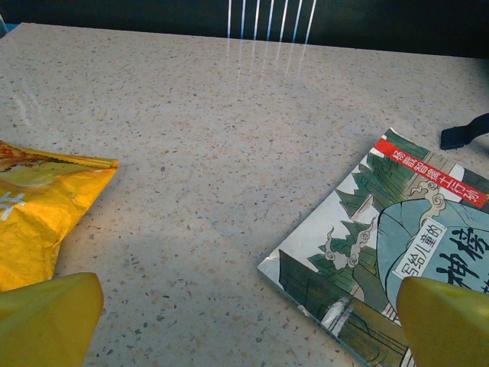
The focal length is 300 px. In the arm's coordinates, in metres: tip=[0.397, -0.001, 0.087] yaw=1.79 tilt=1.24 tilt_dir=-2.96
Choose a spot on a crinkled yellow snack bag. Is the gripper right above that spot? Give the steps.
Crinkled yellow snack bag: pixel (38, 214)
Where the gripper would land: (234, 355)
Error right in the picture ≈ -0.107 m
Error up in the picture ≈ 0.054 m
Picture right, in the arm's axes = (cos(yaw), sin(yaw)) = (cos(1.79), sin(1.79)) = (-0.217, 0.976)
Picture up, in the arm's axes = (-sin(yaw), cos(yaw)) = (-0.976, -0.217)
Move = error right × picture right + error up × picture up = -0.107 × (-0.217, 0.976) + 0.054 × (-0.976, -0.217) = (-0.029, -0.116) m
New position = tip + move = (0.397, -0.001) + (-0.029, -0.116) = (0.368, -0.117) m
Length of the move = √((-0.029)² + (-0.116)²) = 0.120 m
Lined up (within 0.02 m)? 0.120 ≥ 0.02, so no
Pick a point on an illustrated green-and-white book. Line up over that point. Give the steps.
Illustrated green-and-white book: pixel (382, 260)
Where the gripper would land: (234, 355)
Error right in the picture ≈ 0.090 m
Error up in the picture ≈ 0.054 m
Picture right, in the arm's axes = (cos(yaw), sin(yaw)) = (cos(1.79), sin(1.79)) = (-0.217, 0.976)
Picture up, in the arm's axes = (-sin(yaw), cos(yaw)) = (-0.976, -0.217)
Move = error right × picture right + error up × picture up = 0.090 × (-0.217, 0.976) + 0.054 × (-0.976, -0.217) = (-0.072, 0.076) m
New position = tip + move = (0.397, -0.001) + (-0.072, 0.076) = (0.325, 0.075) m
Length of the move = √((-0.072)² + 0.076²) = 0.105 m
Lined up to begin with (within 0.02 m)? 0.105 ≥ 0.02, so no
